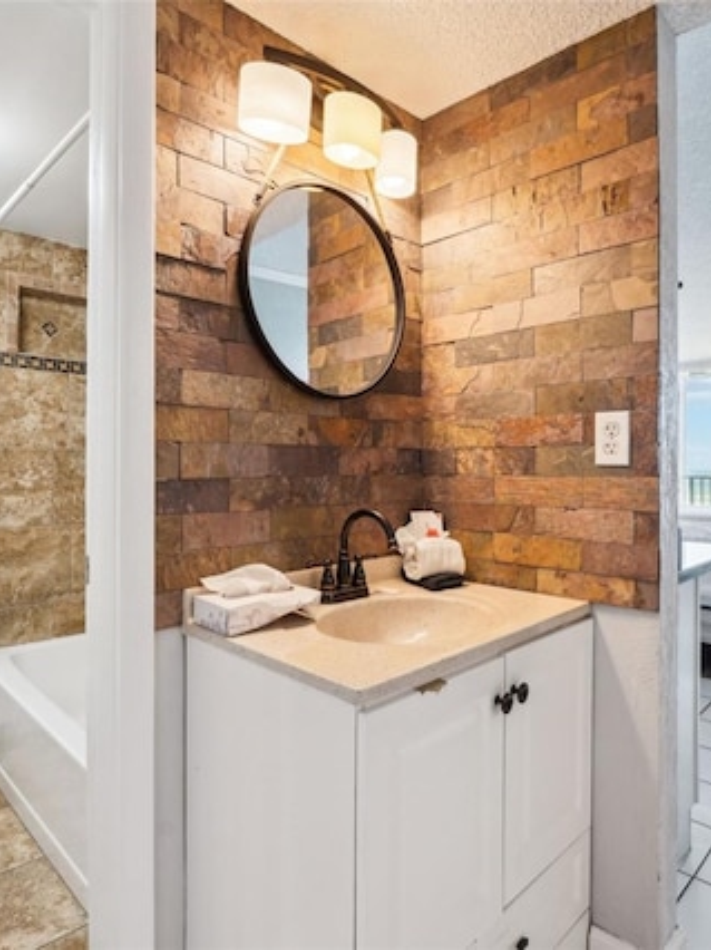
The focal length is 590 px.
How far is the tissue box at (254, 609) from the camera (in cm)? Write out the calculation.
Edges: (191, 611), (318, 603)
Real span ≈ 26.3 cm
Apparent span = √((318 − 191)² + (611 − 603)²) = 127 px
Distance = focal length × real span / apparent span = 590 × 26.3 / 127 = 122.2 cm
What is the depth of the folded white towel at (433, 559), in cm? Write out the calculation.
Edges: (402, 559), (465, 560)
Real span ≈ 17.3 cm
Apparent span = √((465 − 402)² + (560 − 559)²) = 63 px
Distance = focal length × real span / apparent span = 590 × 17.3 / 63 = 162.0 cm
